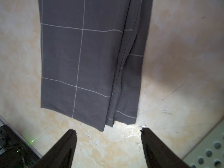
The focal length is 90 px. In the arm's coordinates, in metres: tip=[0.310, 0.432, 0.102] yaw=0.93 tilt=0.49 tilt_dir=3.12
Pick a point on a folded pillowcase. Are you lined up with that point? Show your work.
Folded pillowcase: pixel (88, 65)
Going straight down, the gripper lands at: (120, 109)
Error right in the picture: about -0.056 m
Error up in the picture: about 0.075 m
Picture right, in the arm's axes = (cos(yaw), sin(yaw)) = (cos(0.93), sin(0.93)) = (0.598, 0.802)
Picture up, in the arm's axes = (-sin(yaw), cos(yaw)) = (-0.802, 0.598)
Move = error right * picture right + error up * picture up = -0.056 * (0.598, 0.802) + 0.075 * (-0.802, 0.598) = (-0.094, 0.000) m
Target = tip + move = (0.310, 0.432) + (-0.094, 0.000) = (0.216, 0.432) m
Distance to move = sqrt((-0.094)^2 + 0.000^2) = 0.094 m
Lined up (within 0.02 m)? 0.094 >= 0.02, so no
